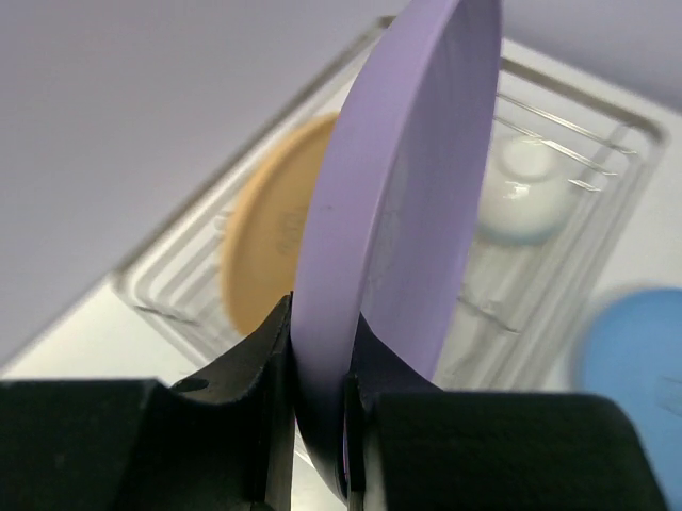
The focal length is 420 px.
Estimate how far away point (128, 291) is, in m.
0.447
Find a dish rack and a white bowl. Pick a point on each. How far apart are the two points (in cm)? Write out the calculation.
Dish rack: pixel (522, 295), depth: about 42.0 cm
White bowl: pixel (526, 194), depth: about 38.6 cm
Gap in the image plane: about 9.8 cm
Depth gap = 42.0 - 38.6 = 3.4 cm
Straight-line distance = sqrt(gap in the image plane^2 + depth gap^2) = sqrt(9.8^2 + 3.4^2) = 10.4 cm
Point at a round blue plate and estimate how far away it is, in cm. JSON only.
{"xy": [631, 366], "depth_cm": 38.6}
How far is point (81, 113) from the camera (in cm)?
32.7
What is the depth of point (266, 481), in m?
0.068
